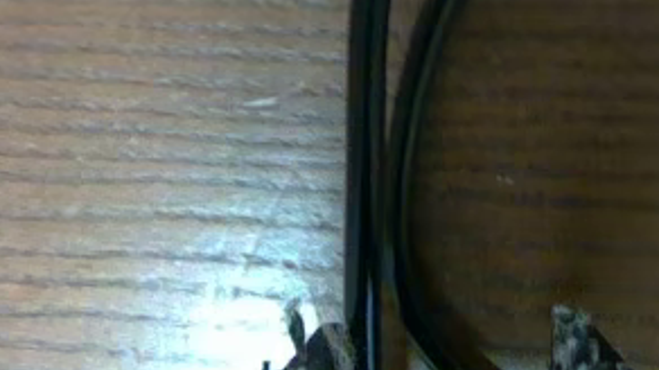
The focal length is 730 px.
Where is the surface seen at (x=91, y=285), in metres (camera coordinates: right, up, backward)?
(-0.036, -0.015, -0.120)

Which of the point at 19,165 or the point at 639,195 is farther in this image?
the point at 19,165

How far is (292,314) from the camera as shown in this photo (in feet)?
0.369

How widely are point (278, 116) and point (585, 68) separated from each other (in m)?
0.044

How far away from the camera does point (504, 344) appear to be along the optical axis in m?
0.105

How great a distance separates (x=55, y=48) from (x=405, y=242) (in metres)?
0.060

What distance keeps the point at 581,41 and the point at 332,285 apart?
50 mm

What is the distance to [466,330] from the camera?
106 millimetres

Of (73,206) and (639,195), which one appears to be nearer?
(639,195)

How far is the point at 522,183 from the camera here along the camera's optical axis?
0.332ft

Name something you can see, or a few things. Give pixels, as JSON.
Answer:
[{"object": "black cable", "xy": [371, 75]}]

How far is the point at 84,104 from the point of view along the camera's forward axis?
0.115 m

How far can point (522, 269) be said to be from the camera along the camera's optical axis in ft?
0.338

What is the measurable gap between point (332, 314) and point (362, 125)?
0.094 feet

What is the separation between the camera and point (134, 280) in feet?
0.386

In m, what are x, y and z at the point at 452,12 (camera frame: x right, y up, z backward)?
(0.017, 0.024, -0.099)

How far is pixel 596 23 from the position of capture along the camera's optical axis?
0.095 m
